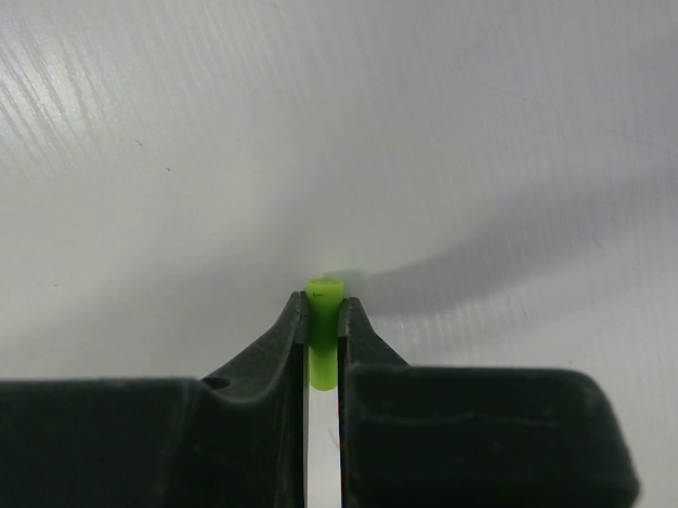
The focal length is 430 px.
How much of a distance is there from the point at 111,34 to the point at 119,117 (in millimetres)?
23

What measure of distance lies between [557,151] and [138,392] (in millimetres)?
132

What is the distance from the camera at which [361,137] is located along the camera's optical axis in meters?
0.130

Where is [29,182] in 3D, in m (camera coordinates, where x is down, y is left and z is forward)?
(-0.023, 0.101, 0.140)

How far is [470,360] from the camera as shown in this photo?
158 millimetres

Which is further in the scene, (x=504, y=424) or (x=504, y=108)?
(x=504, y=108)

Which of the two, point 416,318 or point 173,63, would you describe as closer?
point 173,63

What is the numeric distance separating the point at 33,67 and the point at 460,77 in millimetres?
126

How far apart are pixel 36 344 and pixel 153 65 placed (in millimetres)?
116

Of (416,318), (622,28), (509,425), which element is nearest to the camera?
(509,425)

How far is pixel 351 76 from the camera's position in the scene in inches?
4.87

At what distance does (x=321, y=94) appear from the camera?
0.413ft

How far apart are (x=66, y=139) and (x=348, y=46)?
3.63 inches

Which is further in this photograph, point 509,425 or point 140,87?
point 140,87

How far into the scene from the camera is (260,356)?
3.61 inches

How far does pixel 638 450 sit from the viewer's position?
0.560ft

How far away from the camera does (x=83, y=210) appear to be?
0.143m

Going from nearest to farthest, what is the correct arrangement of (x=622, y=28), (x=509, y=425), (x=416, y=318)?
(x=509, y=425)
(x=622, y=28)
(x=416, y=318)

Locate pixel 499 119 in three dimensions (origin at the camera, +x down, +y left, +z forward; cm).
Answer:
(-4.0, -4.8, 12.6)

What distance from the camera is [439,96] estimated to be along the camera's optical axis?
0.125 metres

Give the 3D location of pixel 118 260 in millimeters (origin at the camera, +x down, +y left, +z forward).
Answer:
(2, 77, 149)

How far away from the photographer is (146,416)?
34mm
